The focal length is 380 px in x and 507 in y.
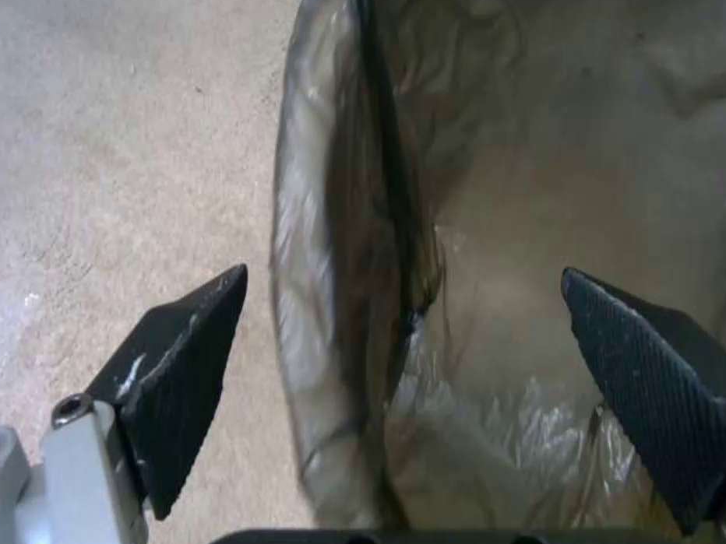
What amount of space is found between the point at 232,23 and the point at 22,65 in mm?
199

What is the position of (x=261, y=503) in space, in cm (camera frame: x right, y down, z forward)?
(-6.7, 11.6, 25.4)

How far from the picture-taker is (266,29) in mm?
385

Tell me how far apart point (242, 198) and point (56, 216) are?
154mm

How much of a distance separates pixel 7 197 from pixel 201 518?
26.6cm

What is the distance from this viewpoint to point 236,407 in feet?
0.89

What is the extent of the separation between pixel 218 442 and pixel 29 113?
0.30m

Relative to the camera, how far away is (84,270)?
303mm

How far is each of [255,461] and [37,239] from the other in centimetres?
23.0

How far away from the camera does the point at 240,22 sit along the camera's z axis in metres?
0.39

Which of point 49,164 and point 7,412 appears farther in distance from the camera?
point 49,164

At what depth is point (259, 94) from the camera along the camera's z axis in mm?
360

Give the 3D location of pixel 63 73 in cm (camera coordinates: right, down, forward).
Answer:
(-28.4, -14.2, 36.4)

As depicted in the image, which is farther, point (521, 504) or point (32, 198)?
point (32, 198)

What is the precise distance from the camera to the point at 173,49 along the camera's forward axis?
14.77 inches

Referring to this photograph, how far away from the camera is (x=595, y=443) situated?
0.873ft

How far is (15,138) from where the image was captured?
1.116 ft

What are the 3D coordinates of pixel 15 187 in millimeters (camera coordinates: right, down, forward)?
(-295, -54, 325)

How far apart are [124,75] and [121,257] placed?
0.15 metres

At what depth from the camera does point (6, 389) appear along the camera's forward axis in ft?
0.91

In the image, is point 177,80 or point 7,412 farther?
point 177,80
